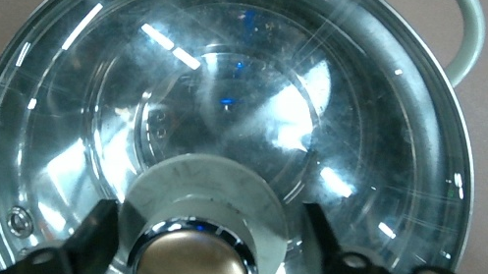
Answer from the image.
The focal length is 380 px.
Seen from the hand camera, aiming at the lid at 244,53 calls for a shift up.
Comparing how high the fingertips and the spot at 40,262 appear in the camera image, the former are higher.
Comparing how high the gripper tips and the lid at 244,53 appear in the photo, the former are lower.
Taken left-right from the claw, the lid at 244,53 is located 0.7 inches to the right.
